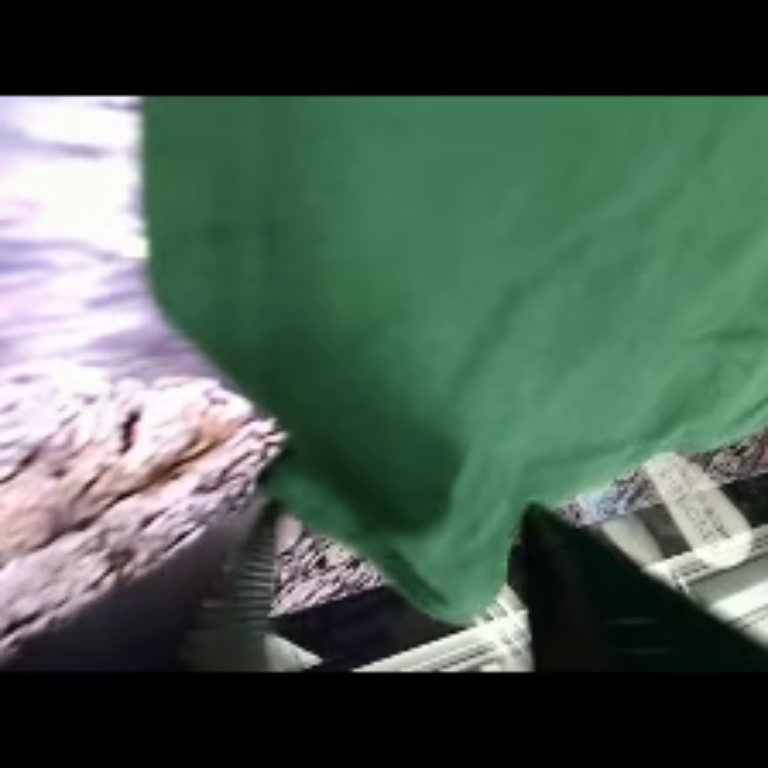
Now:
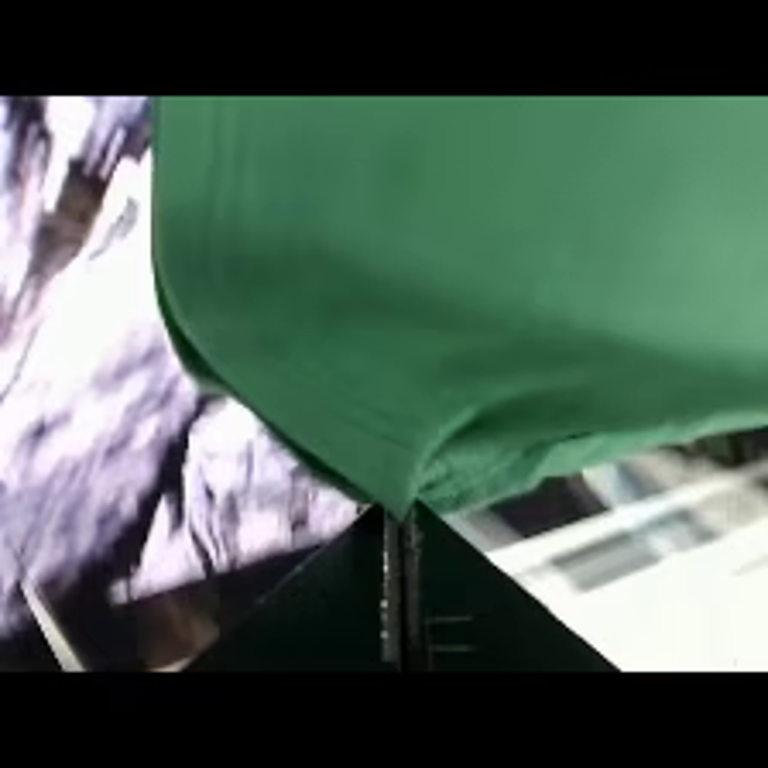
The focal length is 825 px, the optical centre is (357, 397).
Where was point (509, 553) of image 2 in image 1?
[485, 629]
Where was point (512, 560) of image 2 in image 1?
[487, 636]
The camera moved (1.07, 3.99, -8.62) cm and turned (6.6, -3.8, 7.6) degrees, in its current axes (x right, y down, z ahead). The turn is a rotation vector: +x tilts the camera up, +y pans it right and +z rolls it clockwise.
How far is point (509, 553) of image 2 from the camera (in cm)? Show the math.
Same point in image 1: (485, 629)
Lens distortion: small
Corrected for the turn = (485, 629) rotated by (-6.6, 3.8, -7.6) degrees = (586, 715)
Parallax in y = 715 − 553 = 162 px
Pixels from centre = 715 − 397 = 318 px
Depth = (focal length × move down − pixels from centre × move ahead) / parallax = (825 × 3.99 − 318 × (-8.62)) / 162 = (3291.75 − (-2741.16)) / 162 = 6032.91 / 162 = 37.2 cm
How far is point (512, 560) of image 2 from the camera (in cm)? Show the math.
Same point in image 1: (487, 636)
Lens distortion: small
Corrected for the turn = (487, 636) rotated by (-6.6, 3.8, -7.6) degrees = (589, 723)
Parallax in y = 723 − 560 = 163 px
Pixels from centre = 723 − 397 = 326 px
Depth = (focal length × move down − pixels from centre × move ahead) / parallax = (825 × 3.99 − 326 × (-8.62)) / 163 = (3291.75 − (-2810.12)) / 163 = 6101.87 / 163 = 37.4 cm
